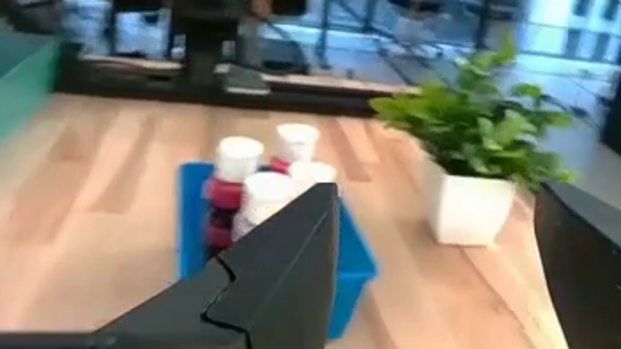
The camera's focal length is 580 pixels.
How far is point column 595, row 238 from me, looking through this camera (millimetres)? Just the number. 83
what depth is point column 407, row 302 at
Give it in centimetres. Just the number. 42.2
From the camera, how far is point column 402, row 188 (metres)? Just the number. 0.596
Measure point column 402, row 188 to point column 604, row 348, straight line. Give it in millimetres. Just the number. 514
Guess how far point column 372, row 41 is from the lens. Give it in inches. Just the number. 165.8
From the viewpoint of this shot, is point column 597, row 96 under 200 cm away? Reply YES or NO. NO
